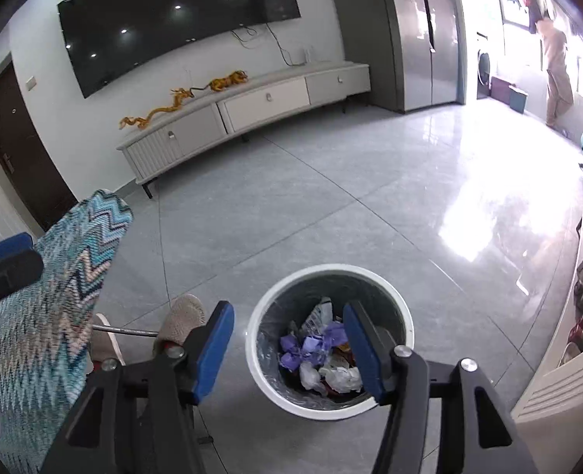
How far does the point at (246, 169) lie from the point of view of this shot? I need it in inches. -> 47.5 inches.
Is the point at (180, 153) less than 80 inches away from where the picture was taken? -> Yes.
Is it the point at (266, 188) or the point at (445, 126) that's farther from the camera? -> The point at (445, 126).
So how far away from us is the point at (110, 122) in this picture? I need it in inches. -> 42.0 inches.
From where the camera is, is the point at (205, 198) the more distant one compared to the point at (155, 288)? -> Yes.
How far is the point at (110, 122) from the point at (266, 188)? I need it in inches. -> 45.8 inches.
